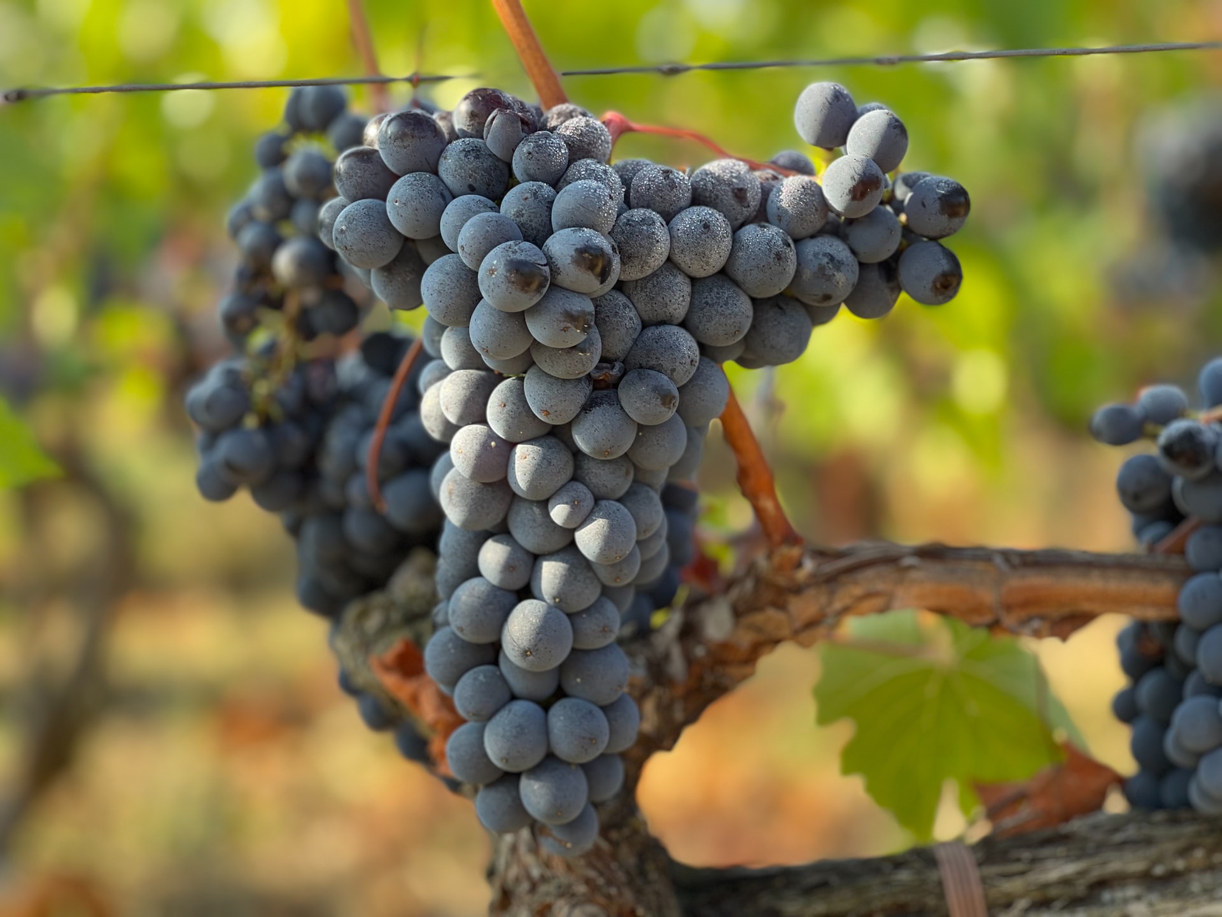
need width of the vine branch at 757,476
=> 0.3 inches.
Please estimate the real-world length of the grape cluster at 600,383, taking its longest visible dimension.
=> 6.7 inches.
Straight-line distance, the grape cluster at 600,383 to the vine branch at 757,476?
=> 2.7 inches.
